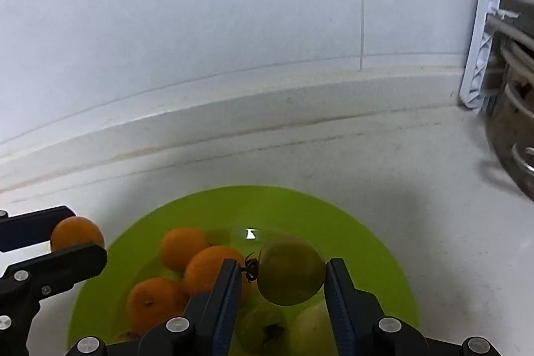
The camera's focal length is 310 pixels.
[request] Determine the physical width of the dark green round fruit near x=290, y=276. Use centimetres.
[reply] 2.6 centimetres
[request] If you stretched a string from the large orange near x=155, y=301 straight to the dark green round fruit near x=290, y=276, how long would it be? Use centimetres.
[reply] 8.9 centimetres
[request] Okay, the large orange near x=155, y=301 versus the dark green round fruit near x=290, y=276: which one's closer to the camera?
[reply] the dark green round fruit
